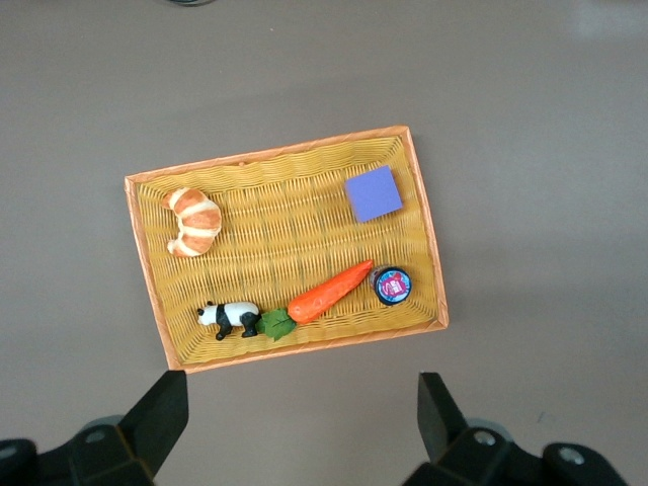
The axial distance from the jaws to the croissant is thirty-nine centimetres.
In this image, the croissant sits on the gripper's left.
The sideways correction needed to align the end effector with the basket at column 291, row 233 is four centimetres left.
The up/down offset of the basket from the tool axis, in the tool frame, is five centimetres up.
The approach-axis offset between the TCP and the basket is forty-three centimetres.
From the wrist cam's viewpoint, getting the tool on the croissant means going up.
